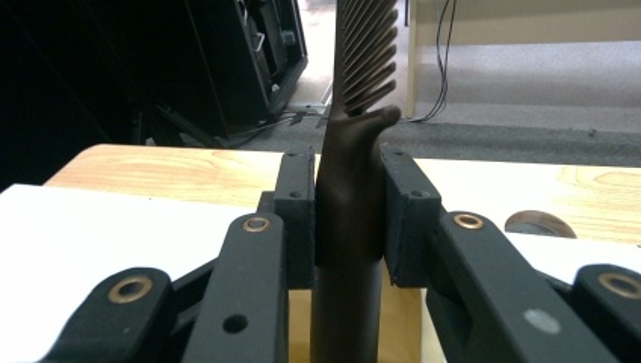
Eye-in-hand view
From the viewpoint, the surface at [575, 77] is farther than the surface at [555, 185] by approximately 116.1 centimetres.
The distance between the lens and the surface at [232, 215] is 29.5 centimetres.
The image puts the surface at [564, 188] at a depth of 28.0 centimetres.
